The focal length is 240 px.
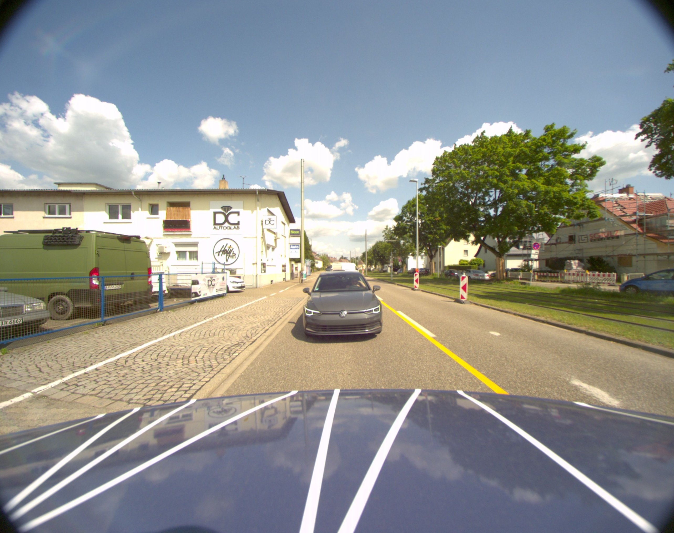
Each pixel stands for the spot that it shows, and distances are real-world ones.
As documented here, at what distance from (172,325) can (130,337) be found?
3.97ft

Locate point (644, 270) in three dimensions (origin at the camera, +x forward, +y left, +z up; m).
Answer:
(22.67, -29.28, -0.34)

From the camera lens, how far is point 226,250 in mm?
17925

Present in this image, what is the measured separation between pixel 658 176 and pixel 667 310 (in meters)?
6.07

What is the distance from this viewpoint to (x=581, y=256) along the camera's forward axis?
28.6 metres

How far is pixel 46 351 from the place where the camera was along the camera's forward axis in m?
4.70

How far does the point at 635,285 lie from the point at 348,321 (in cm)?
1704

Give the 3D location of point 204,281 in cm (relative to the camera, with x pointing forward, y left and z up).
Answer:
(1057, 581, -68)

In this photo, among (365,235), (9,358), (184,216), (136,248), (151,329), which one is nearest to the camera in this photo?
(9,358)

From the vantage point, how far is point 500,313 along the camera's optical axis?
8271 mm

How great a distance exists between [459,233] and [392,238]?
3330 cm

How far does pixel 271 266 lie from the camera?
20688 mm

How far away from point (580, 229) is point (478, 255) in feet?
68.9

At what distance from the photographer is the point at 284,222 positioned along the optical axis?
84.6 ft

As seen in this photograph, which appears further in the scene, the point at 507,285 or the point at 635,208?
the point at 635,208

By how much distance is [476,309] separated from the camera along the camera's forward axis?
9544mm

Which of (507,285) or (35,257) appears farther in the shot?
(507,285)

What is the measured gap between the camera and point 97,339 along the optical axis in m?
5.51

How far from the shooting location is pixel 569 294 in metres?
13.9

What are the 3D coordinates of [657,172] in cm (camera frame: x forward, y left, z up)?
(1066, -1426, 417)

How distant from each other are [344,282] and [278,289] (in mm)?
12356

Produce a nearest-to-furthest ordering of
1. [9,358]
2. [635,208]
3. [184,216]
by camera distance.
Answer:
[9,358] < [184,216] < [635,208]

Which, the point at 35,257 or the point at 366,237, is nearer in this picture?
the point at 35,257
